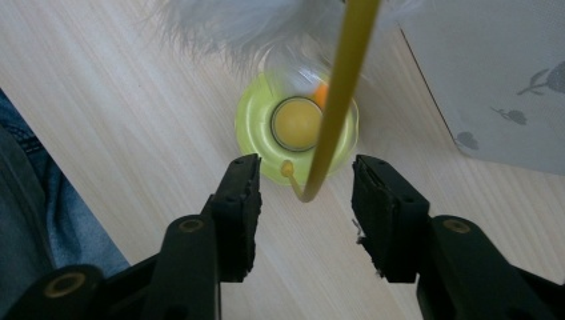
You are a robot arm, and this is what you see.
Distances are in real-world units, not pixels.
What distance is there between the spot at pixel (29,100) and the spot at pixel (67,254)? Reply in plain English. A straight line from the spot at pixel (29,100) to the spot at pixel (67,254) would be 155mm long.
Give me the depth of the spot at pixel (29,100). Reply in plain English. In camera coordinates, the spot at pixel (29,100) has a depth of 235mm.
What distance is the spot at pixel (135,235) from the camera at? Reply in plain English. Seen from the camera, the spot at pixel (135,235) lies at a depth of 254mm.
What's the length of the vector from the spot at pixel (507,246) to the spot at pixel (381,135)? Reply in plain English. As the crow flies, the spot at pixel (507,246) to the spot at pixel (381,135) is 165mm.
